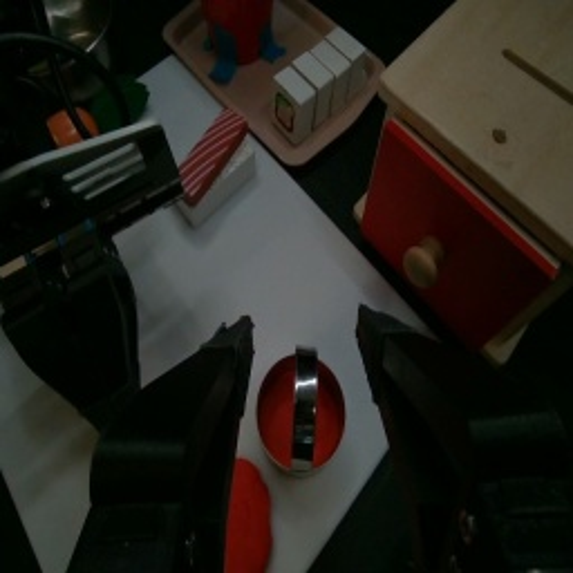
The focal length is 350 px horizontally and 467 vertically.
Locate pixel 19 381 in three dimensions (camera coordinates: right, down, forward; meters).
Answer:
(-0.200, 0.054, 0.258)

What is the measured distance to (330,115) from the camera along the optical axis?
0.349m

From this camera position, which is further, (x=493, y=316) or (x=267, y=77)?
(x=267, y=77)

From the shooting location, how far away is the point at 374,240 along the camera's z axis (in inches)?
11.21

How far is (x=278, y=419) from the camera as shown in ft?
0.749

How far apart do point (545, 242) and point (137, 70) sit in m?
0.404

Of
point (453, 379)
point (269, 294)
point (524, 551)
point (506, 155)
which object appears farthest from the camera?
point (269, 294)

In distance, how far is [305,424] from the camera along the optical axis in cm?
17.5

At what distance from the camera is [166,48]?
0.405 metres

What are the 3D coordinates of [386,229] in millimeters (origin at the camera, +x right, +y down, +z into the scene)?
(74, -31, 267)

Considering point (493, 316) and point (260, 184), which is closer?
point (493, 316)

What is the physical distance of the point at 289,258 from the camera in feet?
0.967

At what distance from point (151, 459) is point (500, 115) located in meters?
0.227

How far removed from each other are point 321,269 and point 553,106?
17.1 centimetres

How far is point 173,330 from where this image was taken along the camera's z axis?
27.2 cm

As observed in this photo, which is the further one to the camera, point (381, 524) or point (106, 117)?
point (106, 117)

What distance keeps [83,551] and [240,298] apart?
0.218 meters

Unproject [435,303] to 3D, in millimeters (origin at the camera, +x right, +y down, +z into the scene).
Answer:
(109, 10, 261)

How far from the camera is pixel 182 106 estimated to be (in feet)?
1.202

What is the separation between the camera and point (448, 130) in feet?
0.660

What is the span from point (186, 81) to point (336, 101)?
165 mm

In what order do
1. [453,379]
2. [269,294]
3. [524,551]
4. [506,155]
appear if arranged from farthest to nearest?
[269,294], [506,155], [453,379], [524,551]

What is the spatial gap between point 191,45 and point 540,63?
1.113 feet
